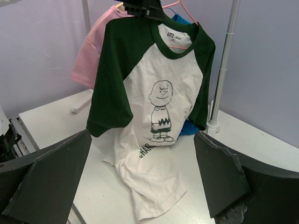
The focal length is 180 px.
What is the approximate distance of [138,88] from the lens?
527 millimetres

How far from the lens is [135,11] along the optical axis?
40.8 cm

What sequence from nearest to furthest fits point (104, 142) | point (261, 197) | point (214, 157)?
point (261, 197) < point (214, 157) < point (104, 142)

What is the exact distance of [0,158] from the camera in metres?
0.512

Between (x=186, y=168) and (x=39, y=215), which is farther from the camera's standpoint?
(x=186, y=168)

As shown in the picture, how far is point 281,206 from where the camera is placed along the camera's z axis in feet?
0.192

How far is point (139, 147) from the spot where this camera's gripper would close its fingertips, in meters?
0.508

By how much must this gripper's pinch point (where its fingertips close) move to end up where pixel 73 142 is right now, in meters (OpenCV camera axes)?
(-0.043, 0.002, -0.031)

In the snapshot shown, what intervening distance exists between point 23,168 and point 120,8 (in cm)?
61.2

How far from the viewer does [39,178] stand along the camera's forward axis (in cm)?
8.2

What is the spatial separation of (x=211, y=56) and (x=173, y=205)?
0.467m

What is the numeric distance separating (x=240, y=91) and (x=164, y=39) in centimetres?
44.2

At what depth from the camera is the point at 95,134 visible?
52.3 cm

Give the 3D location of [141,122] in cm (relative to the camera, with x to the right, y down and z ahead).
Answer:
(-2.6, 2.3, 57.7)

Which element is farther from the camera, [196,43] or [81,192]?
[196,43]

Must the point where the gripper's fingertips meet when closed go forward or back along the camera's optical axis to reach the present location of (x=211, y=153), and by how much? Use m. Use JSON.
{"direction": "back", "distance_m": 0.035}

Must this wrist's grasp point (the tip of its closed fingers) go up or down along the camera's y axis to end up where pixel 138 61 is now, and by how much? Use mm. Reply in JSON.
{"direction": "up", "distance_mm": 160}

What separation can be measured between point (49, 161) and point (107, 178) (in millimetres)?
497

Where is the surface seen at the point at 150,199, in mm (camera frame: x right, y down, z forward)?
(4, 232, 501)

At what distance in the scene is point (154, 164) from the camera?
596mm

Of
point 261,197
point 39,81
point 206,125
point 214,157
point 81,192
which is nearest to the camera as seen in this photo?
point 261,197

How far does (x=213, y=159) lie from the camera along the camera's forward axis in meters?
0.110

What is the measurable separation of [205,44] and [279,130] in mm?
456

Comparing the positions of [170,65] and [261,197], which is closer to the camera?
[261,197]

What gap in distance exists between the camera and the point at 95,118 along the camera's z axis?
490 mm

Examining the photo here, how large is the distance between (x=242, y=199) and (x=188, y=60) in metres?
0.537

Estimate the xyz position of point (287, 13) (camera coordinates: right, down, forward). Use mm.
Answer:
(427, -313, 561)
